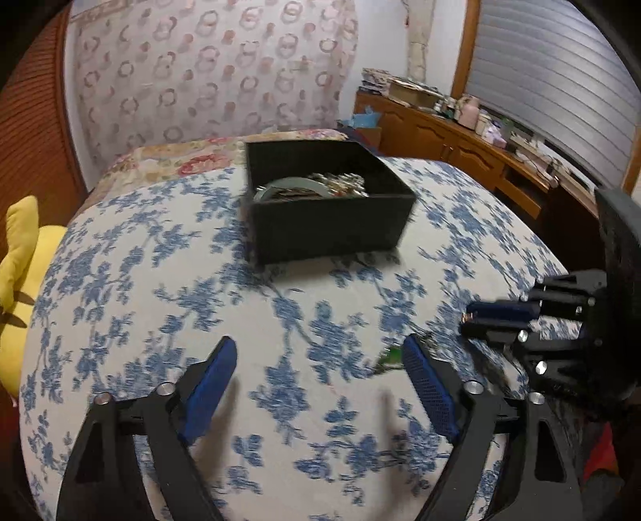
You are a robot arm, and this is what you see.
Give the depth of the point at (333, 471) relative to the camera. No need to be exact.
around 10 cm

What depth does the camera see the point at (473, 166) at? No need to be exact.
around 112 cm

In terms of distance from the camera, does the point at (422, 123) exceed the point at (248, 282)? Write 1 for yes and 0 for no.
1

Is it the point at (417, 285) or the point at (525, 250) that's closer to the camera?
the point at (417, 285)

